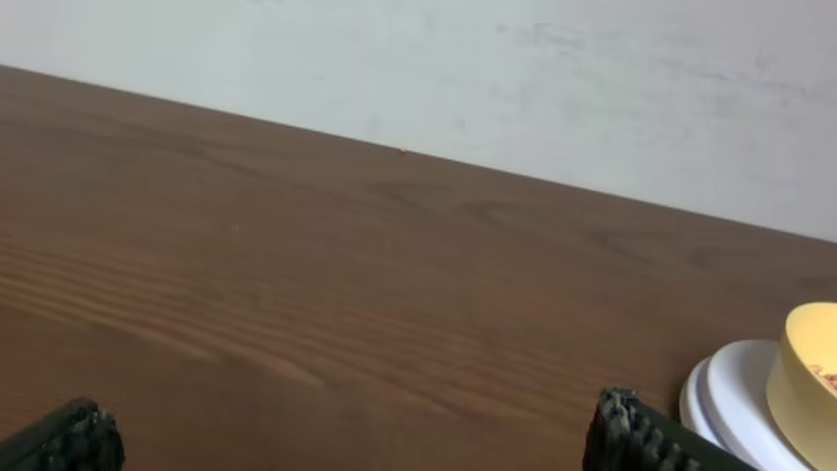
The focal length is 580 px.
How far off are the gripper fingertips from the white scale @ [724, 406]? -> 11.8 inches
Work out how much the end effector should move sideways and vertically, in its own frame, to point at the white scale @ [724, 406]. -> right: 7.9 inches, then down: 5.9 inches
